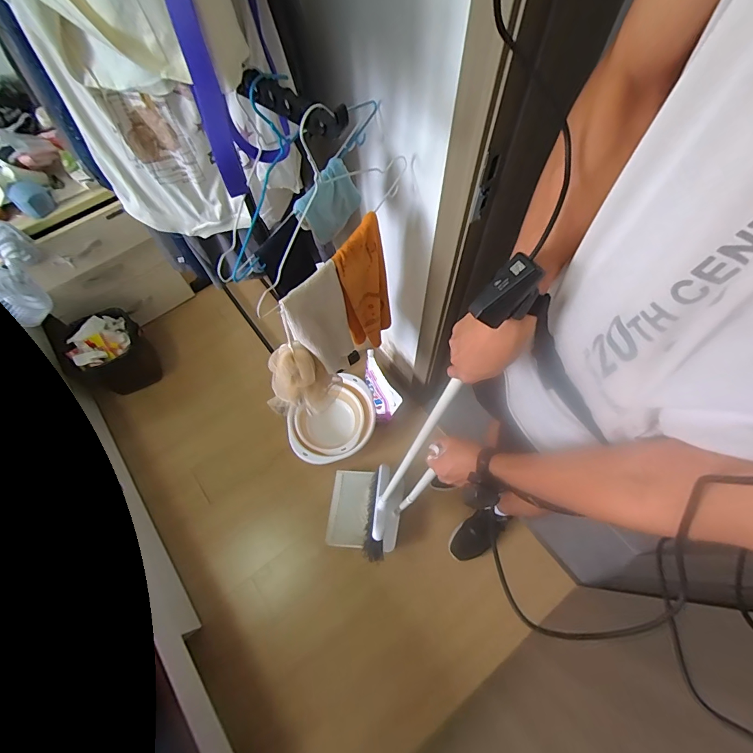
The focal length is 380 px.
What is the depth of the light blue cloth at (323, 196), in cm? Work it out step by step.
Edge pixels: (350, 174), (306, 228)
Real size: about 13.1 cm
Size in pixels = sqrt((350 - 306)^2 + (228 - 174)^2) = 70 px
Depth = focal length * real size / size in pixels = 380 * 13.1 / 70 = 71.1 cm
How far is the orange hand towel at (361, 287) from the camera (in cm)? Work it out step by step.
Edge pixels: (357, 227), (377, 348)
Real size: about 27.7 cm
Size in pixels = sqrt((377 - 357)^2 + (348 - 227)^2) = 123 px
Depth = focal length * real size / size in pixels = 380 * 27.7 / 123 = 85.6 cm
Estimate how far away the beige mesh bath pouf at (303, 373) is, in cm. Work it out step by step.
Edge pixels: (286, 343), (286, 412)
Real size: about 15.2 cm
Size in pixels = 412 - 343 = 69 px
Depth = focal length * real size / size in pixels = 380 * 15.2 / 69 = 83.7 cm
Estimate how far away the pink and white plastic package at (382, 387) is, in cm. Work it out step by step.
Edge pixels: (368, 349), (391, 419)
Real size: about 25.3 cm
Size in pixels = sqrt((391 - 368)^2 + (419 - 349)^2) = 74 px
Depth = focal length * real size / size in pixels = 380 * 25.3 / 74 = 129.9 cm
